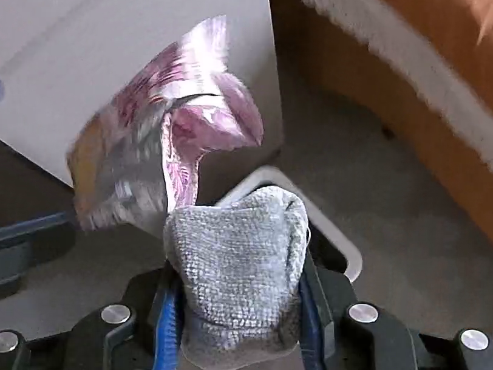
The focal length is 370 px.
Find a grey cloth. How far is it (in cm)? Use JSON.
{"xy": [238, 277], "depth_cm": 8.7}
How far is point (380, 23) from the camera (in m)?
0.45
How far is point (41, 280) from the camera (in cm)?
81.8
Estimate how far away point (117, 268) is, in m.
0.81
